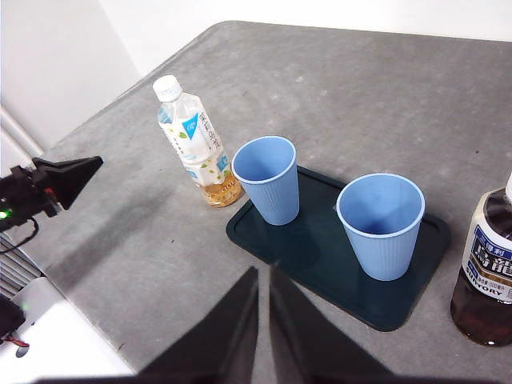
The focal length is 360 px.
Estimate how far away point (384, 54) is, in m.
0.707
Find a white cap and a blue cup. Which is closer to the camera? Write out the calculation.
White cap: at (168, 90), depth ≈ 42.8 cm
Blue cup: at (266, 160), depth ≈ 48.5 cm
Depths: 42.8 < 48.5
Closer: white cap
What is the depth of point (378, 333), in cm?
38.2
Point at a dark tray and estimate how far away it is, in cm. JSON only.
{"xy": [310, 247], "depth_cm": 46.5}
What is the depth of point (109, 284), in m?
0.514
